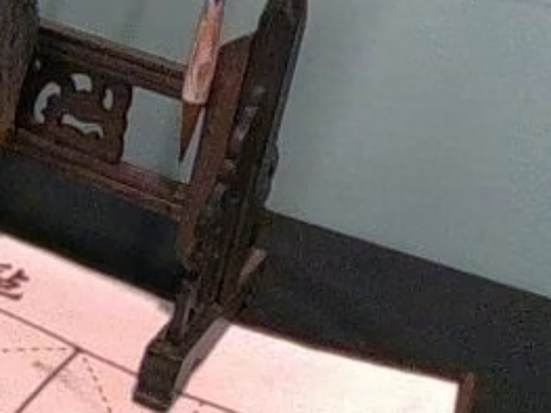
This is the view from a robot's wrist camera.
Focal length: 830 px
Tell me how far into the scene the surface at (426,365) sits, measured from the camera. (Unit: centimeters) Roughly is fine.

Around 35 centimeters.

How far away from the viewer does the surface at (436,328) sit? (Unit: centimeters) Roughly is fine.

The surface at (436,328) sits about 38 centimeters away.

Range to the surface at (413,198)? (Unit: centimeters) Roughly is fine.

I'd estimate 43 centimeters.

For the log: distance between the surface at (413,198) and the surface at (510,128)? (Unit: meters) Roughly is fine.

Straight line: 0.06 meters.

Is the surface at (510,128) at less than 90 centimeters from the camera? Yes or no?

Yes

